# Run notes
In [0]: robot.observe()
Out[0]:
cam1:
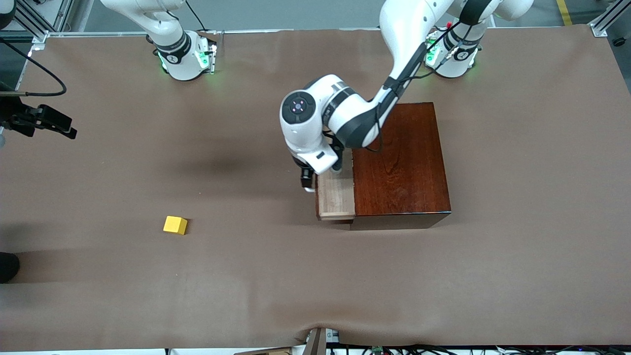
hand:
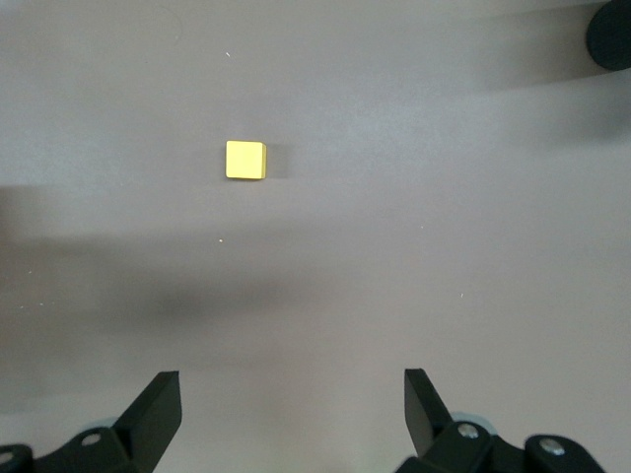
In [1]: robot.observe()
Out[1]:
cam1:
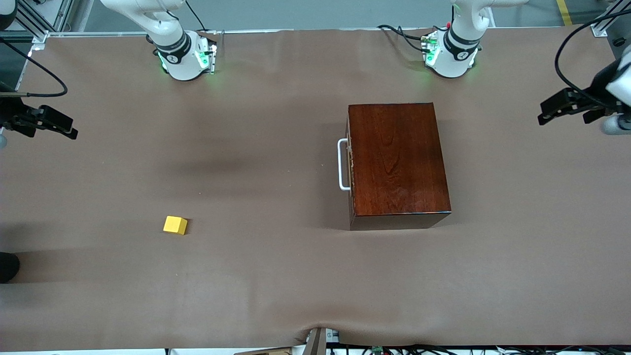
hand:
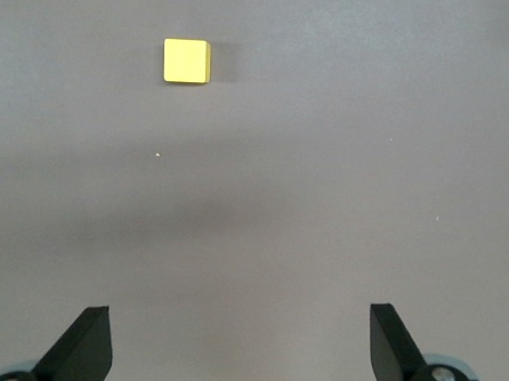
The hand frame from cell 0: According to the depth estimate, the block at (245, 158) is 20.5 in from the camera.
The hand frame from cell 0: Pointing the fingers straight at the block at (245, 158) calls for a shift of 3.3 in left and 4.9 in up.
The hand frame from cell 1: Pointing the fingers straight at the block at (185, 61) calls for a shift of 3.4 in left and 4.9 in up.
